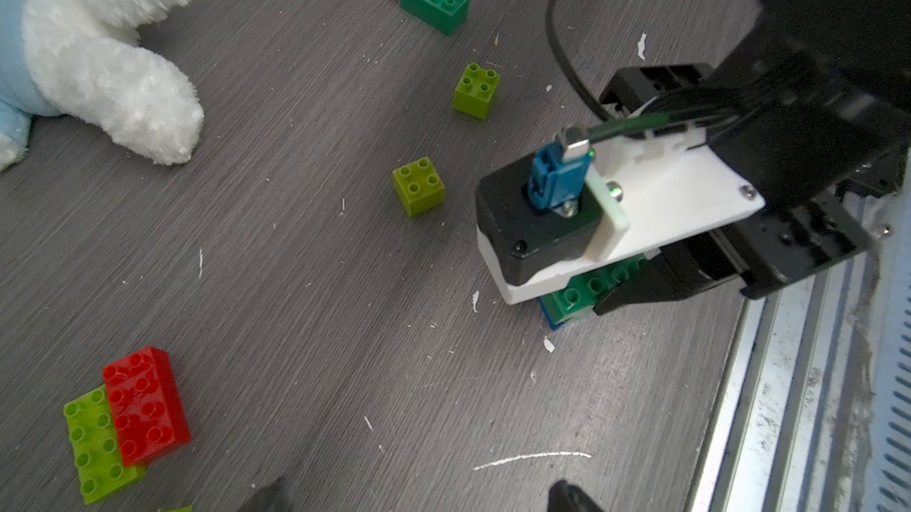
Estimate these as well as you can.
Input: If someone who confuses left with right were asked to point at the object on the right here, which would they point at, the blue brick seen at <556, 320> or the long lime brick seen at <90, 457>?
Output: the long lime brick
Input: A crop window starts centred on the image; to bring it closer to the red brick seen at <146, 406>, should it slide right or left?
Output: left
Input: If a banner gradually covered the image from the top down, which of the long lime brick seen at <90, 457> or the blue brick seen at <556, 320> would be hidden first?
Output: the blue brick
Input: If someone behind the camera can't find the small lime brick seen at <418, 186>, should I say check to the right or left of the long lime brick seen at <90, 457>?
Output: right
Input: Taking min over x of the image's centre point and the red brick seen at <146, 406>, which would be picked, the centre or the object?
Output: the object
